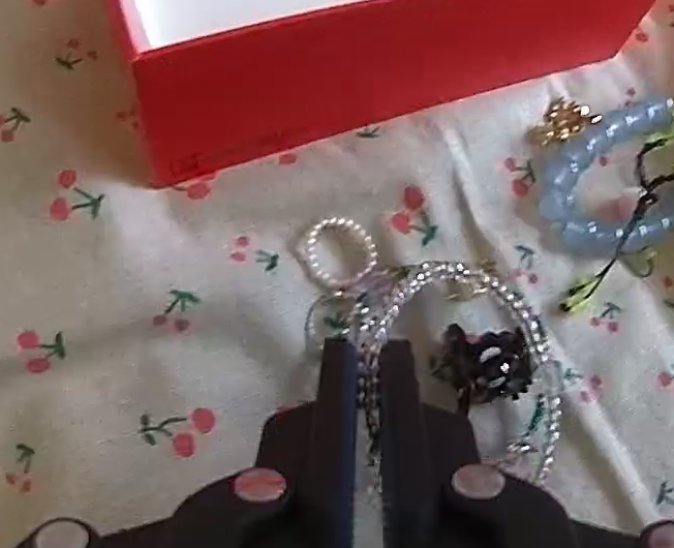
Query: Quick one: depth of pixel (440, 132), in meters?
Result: Depth: 0.193 m.
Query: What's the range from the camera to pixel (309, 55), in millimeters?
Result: That's 146 mm.
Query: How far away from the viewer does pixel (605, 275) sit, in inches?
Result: Pixel (605, 275) sits about 7.5 in away.
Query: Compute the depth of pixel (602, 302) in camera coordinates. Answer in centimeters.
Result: It's 18.6 cm away.
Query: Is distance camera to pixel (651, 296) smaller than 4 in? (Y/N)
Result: N
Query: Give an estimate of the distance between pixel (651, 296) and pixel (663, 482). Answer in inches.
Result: Estimated: 2.4 in.
